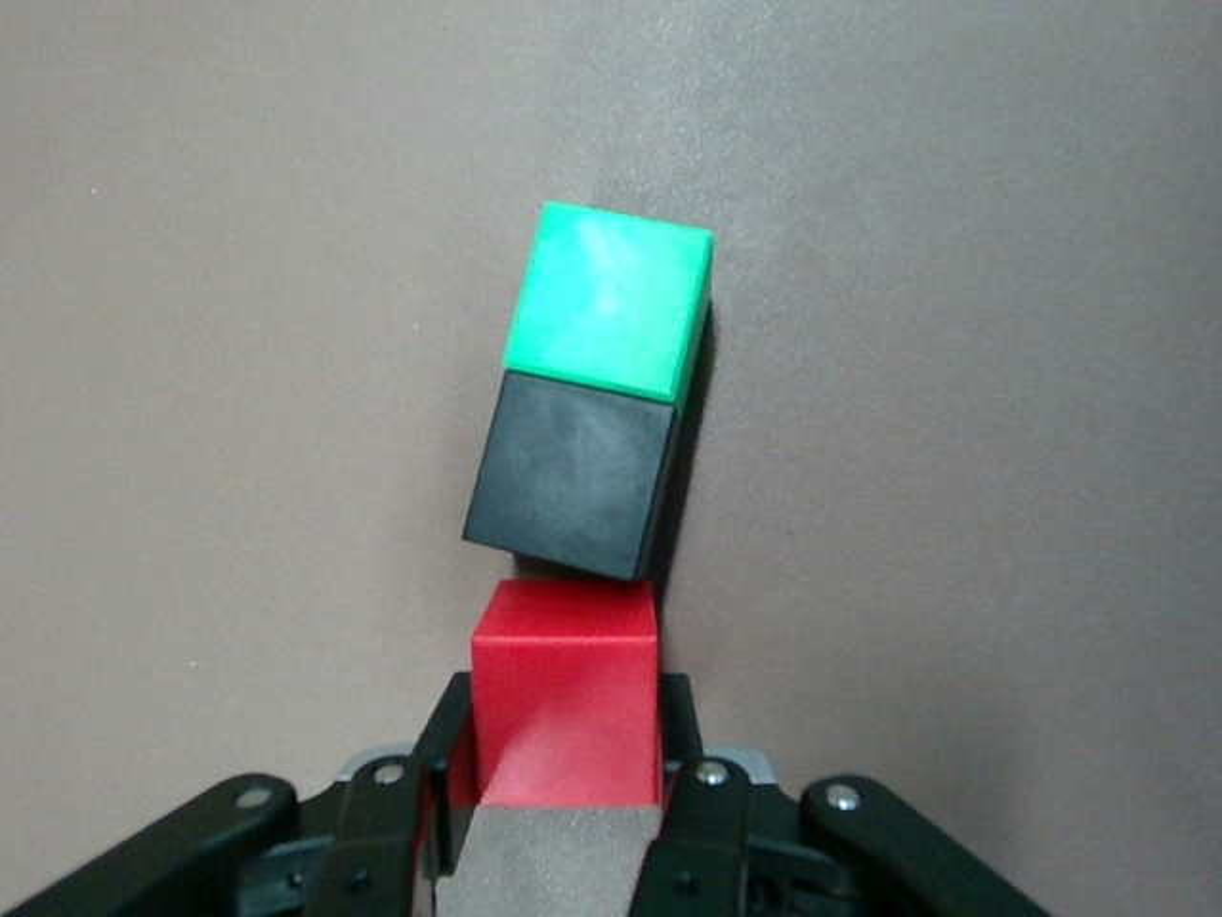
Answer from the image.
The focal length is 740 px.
Operator: Looking at the small bright red plastic cube located at [562, 648], how wide is it? Round it. Reply in plain English.
Robot: The span of the small bright red plastic cube located at [562, 648] from edge to edge is 3 centimeters.
Operator: Tell me the distance from the viewpoint to the small bright red plastic cube located at [562, 648]. Round it. Reply in plain English.
Robot: Along the camera's viewing axis, the small bright red plastic cube located at [562, 648] is 14 centimeters out.
Operator: I'd like to know the width of the small bright green plastic cube located at [613, 306]. Round it. Reply in plain English.
Robot: The estimated width of the small bright green plastic cube located at [613, 306] is 4 centimeters.
